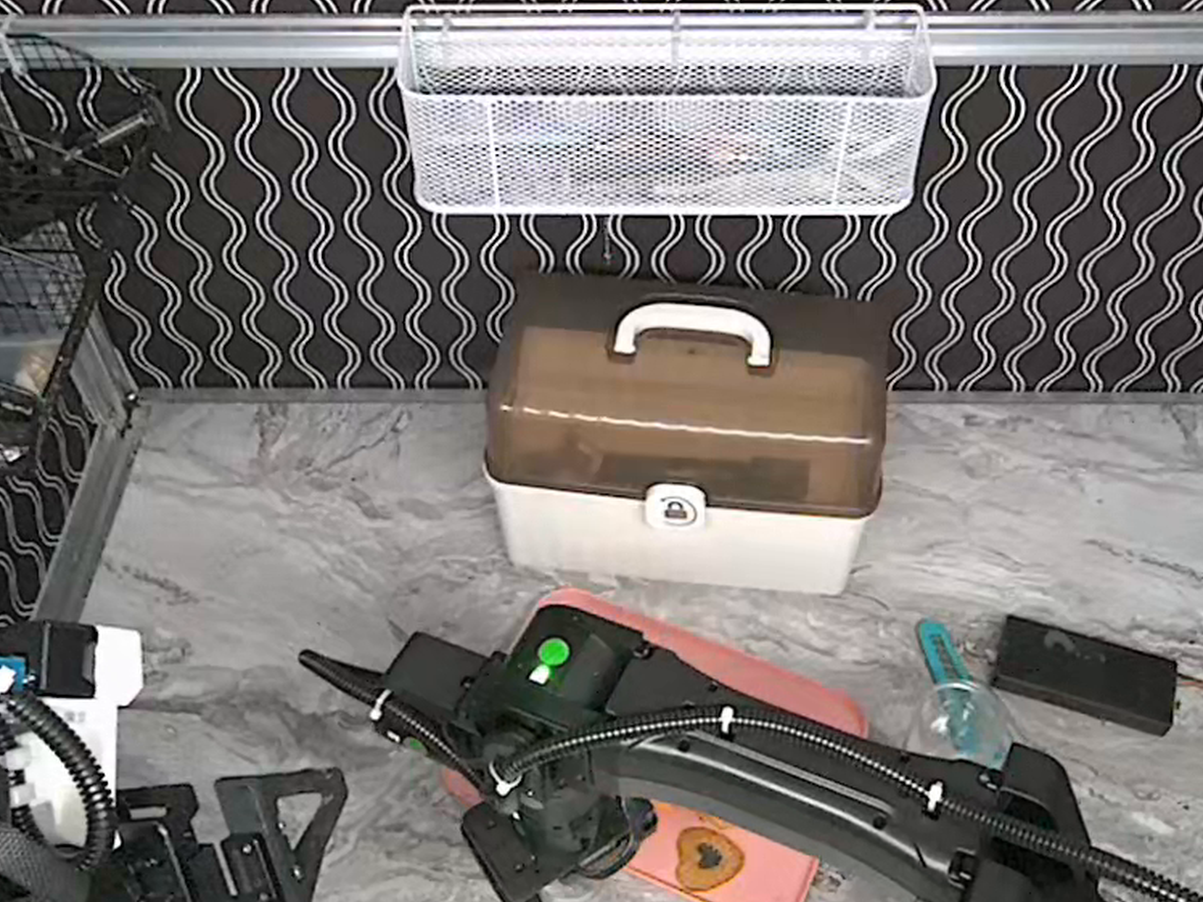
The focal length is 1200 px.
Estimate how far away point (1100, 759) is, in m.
0.973
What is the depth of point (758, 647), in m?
1.038
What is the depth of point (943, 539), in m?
1.110
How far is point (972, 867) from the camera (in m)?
0.504
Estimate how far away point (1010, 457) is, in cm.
119.1
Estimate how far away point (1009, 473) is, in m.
1.170
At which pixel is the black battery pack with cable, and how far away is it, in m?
(1116, 682), 1.002 m
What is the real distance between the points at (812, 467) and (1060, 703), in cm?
28.4
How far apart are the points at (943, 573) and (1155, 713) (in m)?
0.214
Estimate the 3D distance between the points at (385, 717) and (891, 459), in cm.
68.2
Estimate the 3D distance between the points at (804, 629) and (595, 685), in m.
0.508
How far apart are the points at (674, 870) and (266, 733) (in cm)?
35.5
